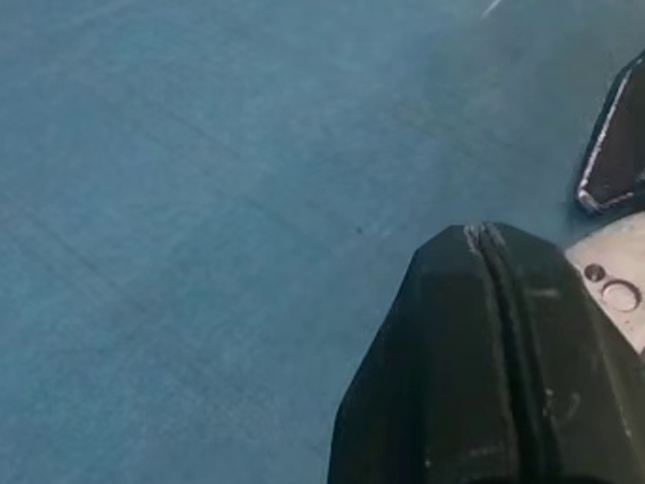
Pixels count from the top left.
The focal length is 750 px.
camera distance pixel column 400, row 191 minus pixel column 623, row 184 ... 2.5cm
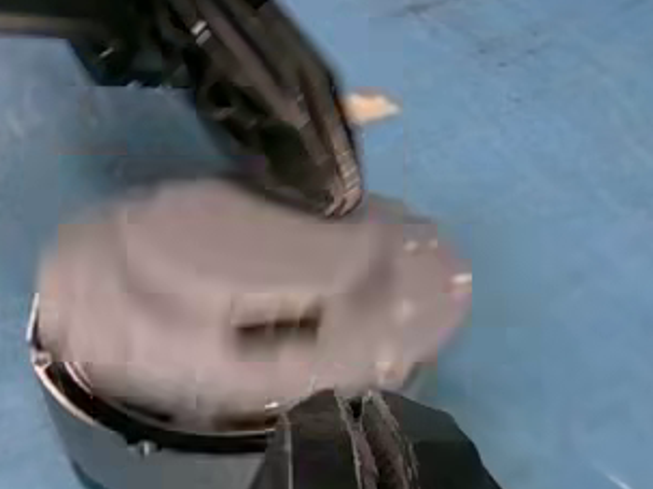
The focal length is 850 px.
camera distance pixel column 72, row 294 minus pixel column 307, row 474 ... 10.1cm
